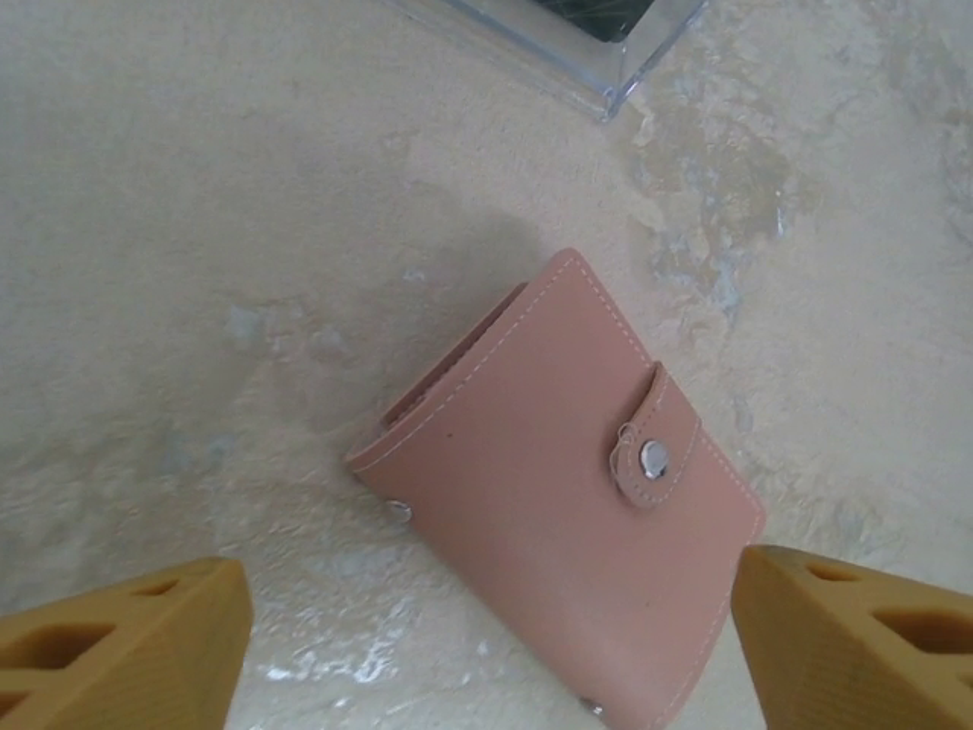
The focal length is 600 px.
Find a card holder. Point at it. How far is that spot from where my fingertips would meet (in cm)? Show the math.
Where the fingertips would meet: at (485, 577), depth ≈ 9.4 cm
Card holder: at (563, 519), depth ≈ 13.9 cm
Ahead = object depth - fingertip depth = 13.9 - 9.4 = 4.5 cm
Right of the fingertips ≈ 1.9 cm
Down from the fingertips ≈ 0.3 cm
Distance = √(ahead² + right² + down²) = √(4.5² + 1.9² + 0.3²) = 4.9 cm
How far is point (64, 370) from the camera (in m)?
0.118
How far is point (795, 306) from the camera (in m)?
0.225
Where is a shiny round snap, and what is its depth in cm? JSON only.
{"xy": [654, 461], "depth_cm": 15.0}
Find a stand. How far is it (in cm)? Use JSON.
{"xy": [586, 52], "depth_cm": 18.8}
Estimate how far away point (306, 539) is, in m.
0.136
